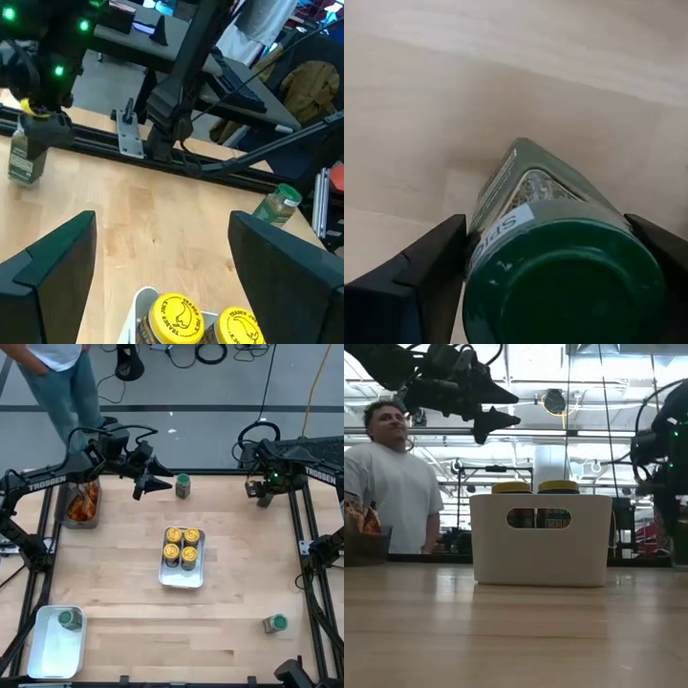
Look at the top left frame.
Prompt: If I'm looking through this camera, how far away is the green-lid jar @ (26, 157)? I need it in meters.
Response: I'd say 0.430 m.

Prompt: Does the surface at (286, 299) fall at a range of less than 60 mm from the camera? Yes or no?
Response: no

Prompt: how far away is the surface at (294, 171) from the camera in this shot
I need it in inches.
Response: Close to 34.5 in.

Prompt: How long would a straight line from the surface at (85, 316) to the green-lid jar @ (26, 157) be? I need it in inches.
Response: 9.3 in or so.

